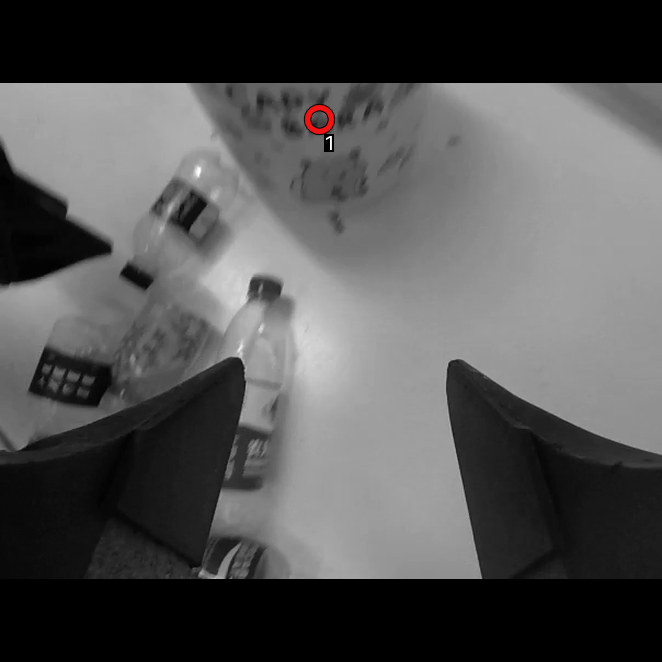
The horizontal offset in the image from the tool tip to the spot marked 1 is 0.025 m to the left.
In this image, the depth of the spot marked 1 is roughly 0.306 m.
